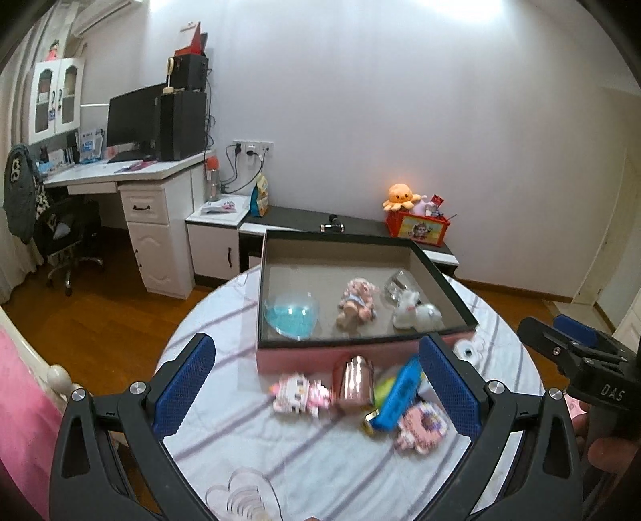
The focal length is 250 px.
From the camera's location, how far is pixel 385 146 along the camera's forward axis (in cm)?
125.5

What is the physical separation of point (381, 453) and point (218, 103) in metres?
1.610

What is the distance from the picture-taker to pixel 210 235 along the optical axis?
3.904 ft

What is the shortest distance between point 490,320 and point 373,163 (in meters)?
1.171

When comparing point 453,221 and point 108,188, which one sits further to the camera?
point 453,221

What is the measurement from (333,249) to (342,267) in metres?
0.037

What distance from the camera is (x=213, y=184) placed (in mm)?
1297

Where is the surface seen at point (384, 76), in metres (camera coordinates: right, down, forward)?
(0.384, -1.025, 1.031)

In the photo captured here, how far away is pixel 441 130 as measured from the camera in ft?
3.792

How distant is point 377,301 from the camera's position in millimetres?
376

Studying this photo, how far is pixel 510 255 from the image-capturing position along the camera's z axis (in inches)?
60.63

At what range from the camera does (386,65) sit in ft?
3.247

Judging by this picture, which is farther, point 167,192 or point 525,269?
point 525,269

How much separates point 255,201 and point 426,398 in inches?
48.75

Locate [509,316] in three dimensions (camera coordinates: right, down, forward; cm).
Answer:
(153.2, 41.6, 146.2)

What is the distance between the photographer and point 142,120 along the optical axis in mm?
1033

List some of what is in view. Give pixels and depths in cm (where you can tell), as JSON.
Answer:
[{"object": "white bunny", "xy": [409, 311], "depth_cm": 30.8}, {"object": "white desk", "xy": [132, 176], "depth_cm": 85.8}, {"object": "clear blue heart", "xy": [293, 317]}, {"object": "rose-gold can", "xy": [355, 379], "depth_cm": 22.2}]

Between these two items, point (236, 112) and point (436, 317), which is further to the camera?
point (236, 112)
